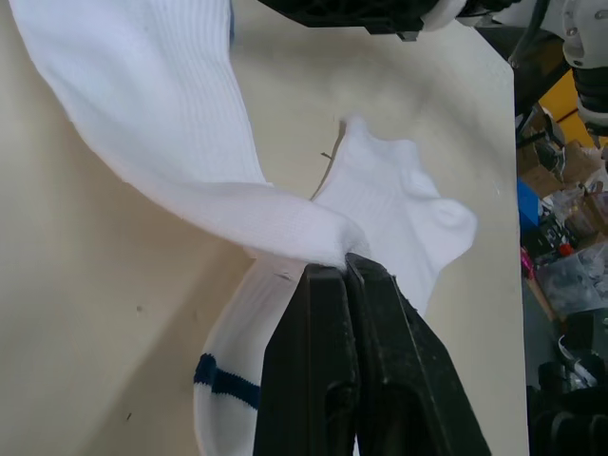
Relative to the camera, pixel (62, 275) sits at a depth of 112 mm.
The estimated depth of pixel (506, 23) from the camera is 235 mm.
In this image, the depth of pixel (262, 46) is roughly 220 mm.
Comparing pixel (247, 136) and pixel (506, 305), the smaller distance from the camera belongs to pixel (247, 136).
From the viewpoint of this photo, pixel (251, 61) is 208 mm away.
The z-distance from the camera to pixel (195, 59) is 154 mm.
